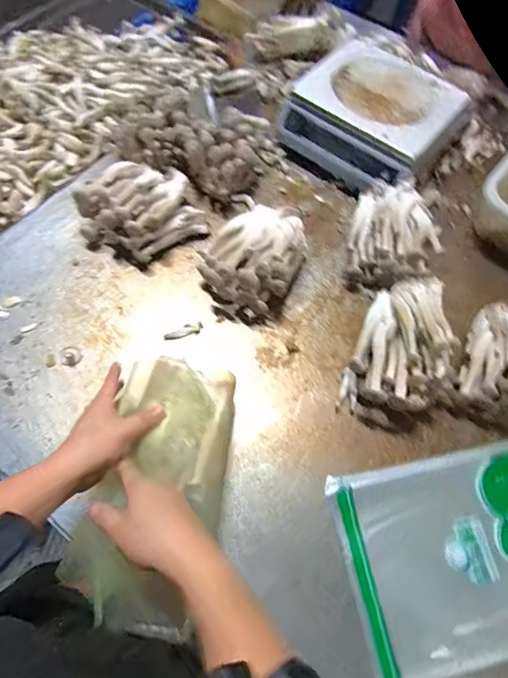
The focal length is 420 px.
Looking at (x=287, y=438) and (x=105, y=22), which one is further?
(x=105, y=22)

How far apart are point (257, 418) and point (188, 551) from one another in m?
0.254

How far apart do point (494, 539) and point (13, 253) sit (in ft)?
2.644

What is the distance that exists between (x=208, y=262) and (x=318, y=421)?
0.916 feet

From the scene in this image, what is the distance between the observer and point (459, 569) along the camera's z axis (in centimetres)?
51.0

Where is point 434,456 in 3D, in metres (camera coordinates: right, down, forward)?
(0.242, 0.158, 0.559)

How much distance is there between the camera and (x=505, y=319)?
23.63 inches

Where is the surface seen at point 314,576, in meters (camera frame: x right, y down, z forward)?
(0.072, 0.282, 0.496)

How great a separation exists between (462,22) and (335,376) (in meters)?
0.854

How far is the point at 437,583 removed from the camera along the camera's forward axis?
0.506m

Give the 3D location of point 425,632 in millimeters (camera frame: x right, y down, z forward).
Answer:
(199, 341, 485)

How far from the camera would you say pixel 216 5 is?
3.811ft

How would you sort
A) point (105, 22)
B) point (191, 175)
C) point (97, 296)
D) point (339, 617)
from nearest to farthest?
point (339, 617)
point (97, 296)
point (191, 175)
point (105, 22)

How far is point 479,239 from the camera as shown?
0.711 m

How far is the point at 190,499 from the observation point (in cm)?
45.8

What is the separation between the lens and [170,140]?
0.712 meters

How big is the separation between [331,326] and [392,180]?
270 millimetres

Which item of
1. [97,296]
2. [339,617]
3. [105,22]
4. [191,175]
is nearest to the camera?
[339,617]

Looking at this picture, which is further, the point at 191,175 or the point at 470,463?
the point at 191,175

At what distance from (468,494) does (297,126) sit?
2.129 feet

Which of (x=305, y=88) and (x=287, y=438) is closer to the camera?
(x=287, y=438)

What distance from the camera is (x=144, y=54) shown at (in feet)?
3.468

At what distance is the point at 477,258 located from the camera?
72.1 centimetres
